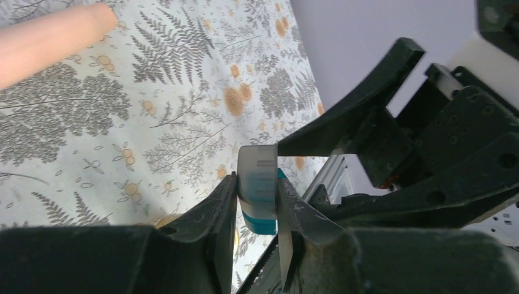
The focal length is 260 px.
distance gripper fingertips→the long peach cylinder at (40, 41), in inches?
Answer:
Approximately 7.8 inches.
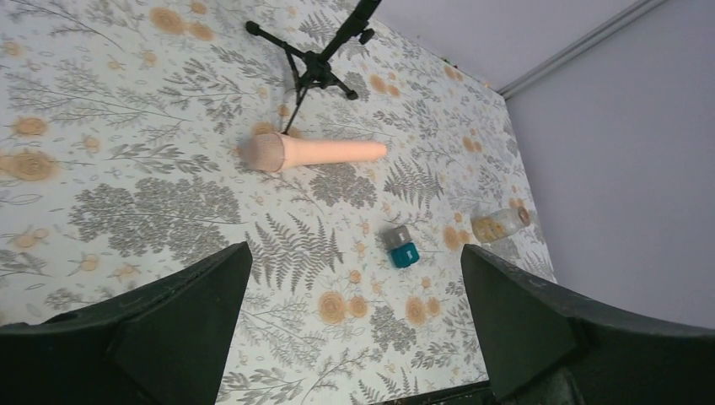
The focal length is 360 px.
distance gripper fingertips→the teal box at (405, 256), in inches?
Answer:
Approximately 15.2 inches.
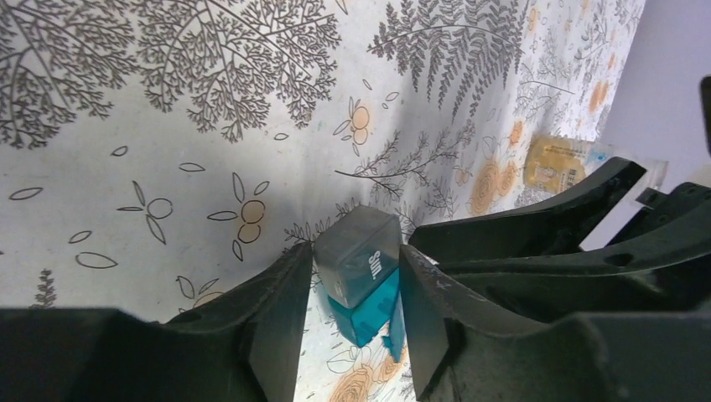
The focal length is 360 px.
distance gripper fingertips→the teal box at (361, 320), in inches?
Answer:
Approximately 1.3 inches.
